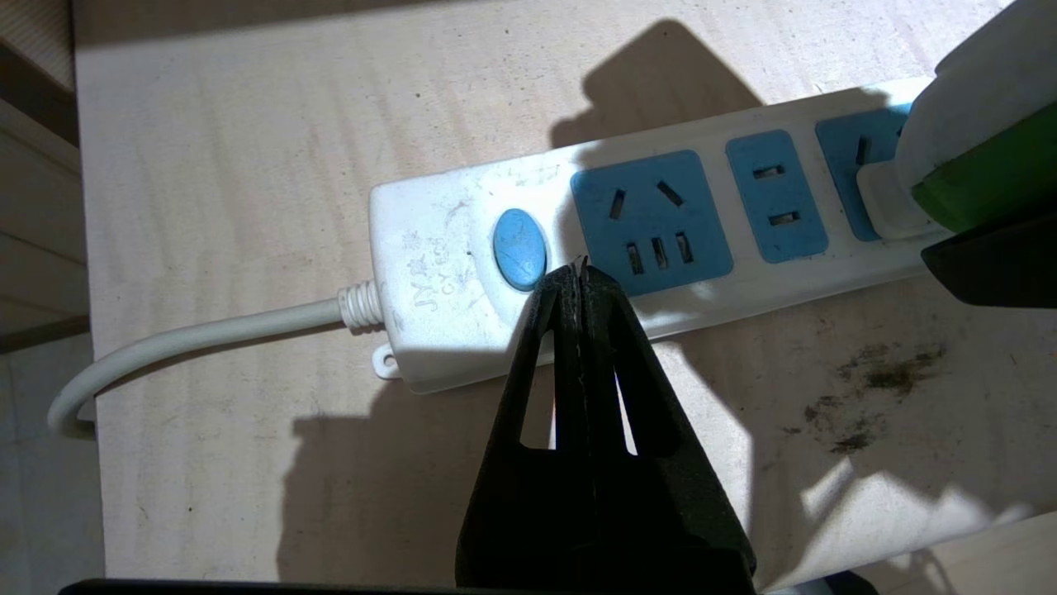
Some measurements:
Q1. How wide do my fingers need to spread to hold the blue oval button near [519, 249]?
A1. 14 millimetres

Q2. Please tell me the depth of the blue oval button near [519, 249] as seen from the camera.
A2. 142 millimetres

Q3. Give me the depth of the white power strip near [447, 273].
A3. 143 millimetres

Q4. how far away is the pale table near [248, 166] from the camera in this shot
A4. 174 millimetres

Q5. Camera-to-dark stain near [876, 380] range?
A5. 170 millimetres

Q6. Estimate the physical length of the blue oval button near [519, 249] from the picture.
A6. 23 millimetres

